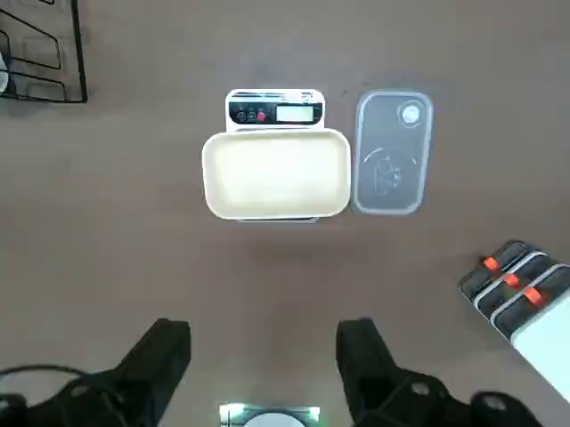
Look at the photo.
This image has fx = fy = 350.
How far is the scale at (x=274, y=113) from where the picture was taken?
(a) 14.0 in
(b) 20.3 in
b

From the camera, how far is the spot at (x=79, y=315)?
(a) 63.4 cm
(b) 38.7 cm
a

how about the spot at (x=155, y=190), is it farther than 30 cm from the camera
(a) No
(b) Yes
b

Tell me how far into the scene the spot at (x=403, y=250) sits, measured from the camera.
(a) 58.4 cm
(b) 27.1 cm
a

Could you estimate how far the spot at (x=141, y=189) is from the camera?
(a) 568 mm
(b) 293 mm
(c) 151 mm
a

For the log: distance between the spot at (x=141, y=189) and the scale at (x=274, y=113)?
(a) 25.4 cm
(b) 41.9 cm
a

